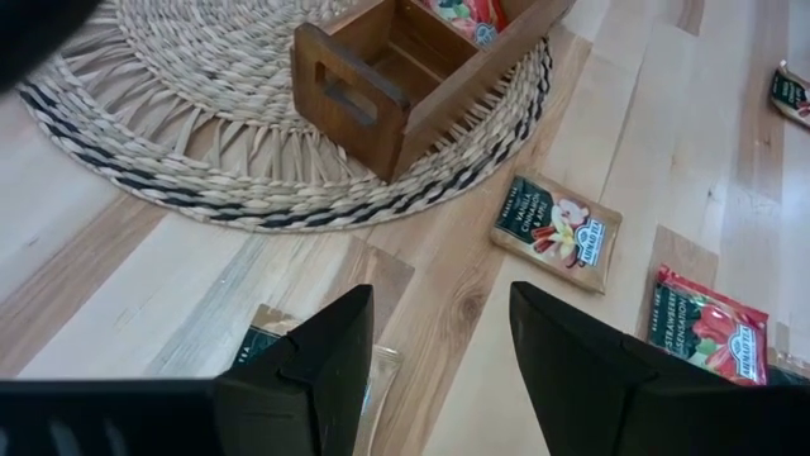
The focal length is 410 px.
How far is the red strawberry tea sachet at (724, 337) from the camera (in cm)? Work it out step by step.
Real size ≈ 7.5 cm
Endpoints: (652, 302), (766, 357)
Size in the image = √((766 - 652)² + (357 - 302)²) = 127 px
Distance from the camera = focal length × real size / size in the image = 410 × 7.5 / 127 = 24.2 cm
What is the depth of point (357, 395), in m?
0.088
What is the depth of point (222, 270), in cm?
20.9
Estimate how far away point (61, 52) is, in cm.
23.9
